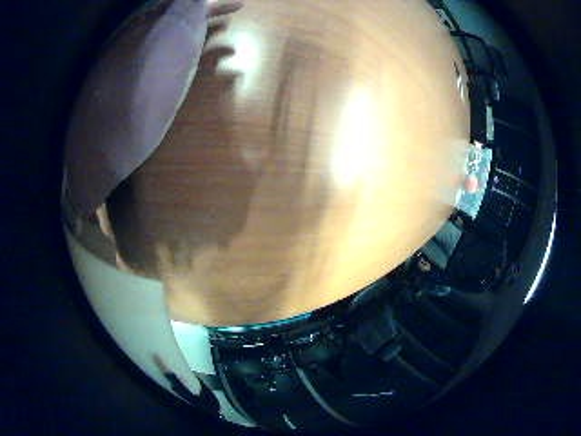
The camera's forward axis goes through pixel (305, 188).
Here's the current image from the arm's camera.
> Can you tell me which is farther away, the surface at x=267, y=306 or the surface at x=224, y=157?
the surface at x=267, y=306
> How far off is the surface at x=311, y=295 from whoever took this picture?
168 mm
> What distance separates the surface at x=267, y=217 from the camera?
101 mm
